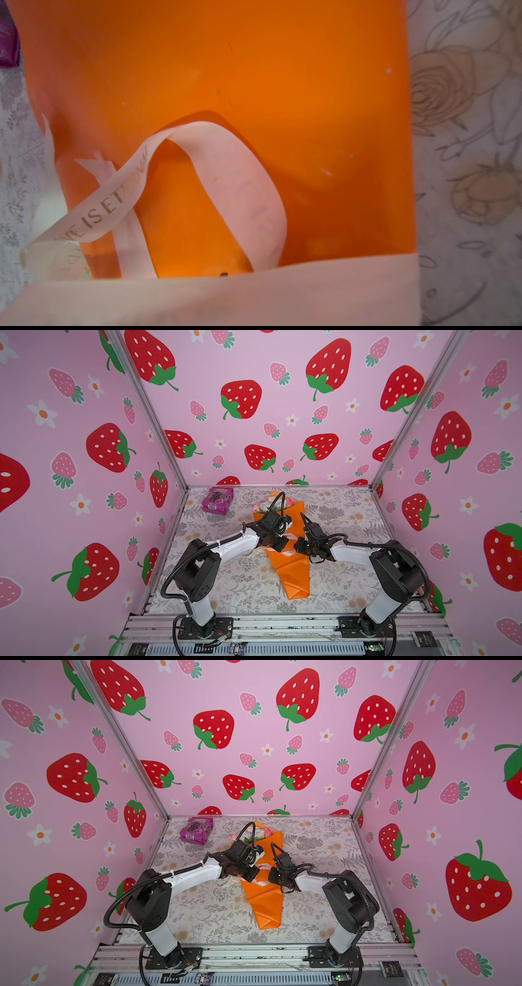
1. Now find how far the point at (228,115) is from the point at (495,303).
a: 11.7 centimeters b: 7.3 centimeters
a: 11.7 centimeters
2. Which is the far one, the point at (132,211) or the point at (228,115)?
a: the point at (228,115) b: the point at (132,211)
b: the point at (132,211)
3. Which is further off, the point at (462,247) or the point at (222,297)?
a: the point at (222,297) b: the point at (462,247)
b: the point at (462,247)
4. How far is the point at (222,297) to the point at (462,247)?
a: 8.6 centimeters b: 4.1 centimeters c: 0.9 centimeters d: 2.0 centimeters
a: 8.6 centimeters
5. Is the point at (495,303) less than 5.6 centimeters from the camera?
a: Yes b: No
b: No
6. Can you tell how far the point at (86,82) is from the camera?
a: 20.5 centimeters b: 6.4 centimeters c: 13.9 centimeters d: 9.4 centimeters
c: 13.9 centimeters
